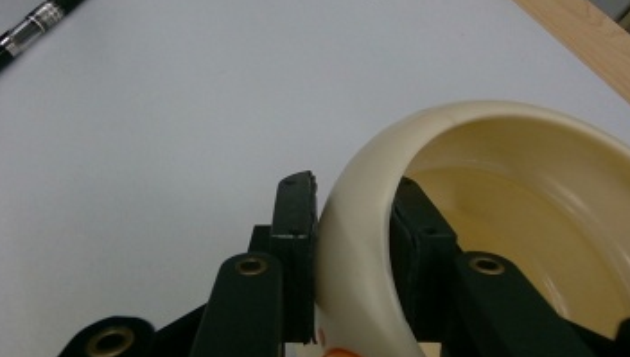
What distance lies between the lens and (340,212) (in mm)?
80

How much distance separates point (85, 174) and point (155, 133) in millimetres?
39

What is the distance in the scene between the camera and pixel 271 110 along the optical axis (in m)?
0.221

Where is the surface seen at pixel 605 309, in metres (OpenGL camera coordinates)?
(0.076, -0.034, -0.102)

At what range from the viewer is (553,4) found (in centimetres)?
33.0

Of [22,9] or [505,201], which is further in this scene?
[22,9]

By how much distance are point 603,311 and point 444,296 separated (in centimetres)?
6.0

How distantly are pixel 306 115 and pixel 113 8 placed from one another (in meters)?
0.148

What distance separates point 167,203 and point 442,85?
0.575ft

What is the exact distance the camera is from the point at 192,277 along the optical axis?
0.562 ft

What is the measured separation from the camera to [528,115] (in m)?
0.094

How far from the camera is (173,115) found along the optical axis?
0.697 ft

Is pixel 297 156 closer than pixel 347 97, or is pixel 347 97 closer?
pixel 297 156

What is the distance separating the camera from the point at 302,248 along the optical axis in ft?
0.248

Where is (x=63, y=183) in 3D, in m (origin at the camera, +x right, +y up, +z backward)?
(-0.122, -0.003, -0.187)

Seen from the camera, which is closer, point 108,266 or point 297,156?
point 108,266

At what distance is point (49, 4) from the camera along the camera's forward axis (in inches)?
9.09

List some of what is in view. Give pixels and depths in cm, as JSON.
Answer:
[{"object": "cream bowl", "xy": [523, 198], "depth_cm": 11.8}]
